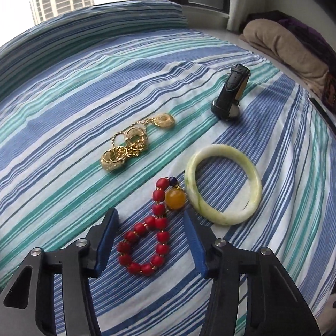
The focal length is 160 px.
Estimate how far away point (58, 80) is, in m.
0.24
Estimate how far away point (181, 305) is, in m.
0.09
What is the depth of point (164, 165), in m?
0.15
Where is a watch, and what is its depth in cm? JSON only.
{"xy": [229, 93], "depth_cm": 14.2}
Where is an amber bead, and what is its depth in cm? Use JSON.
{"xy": [174, 198], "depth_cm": 11.9}
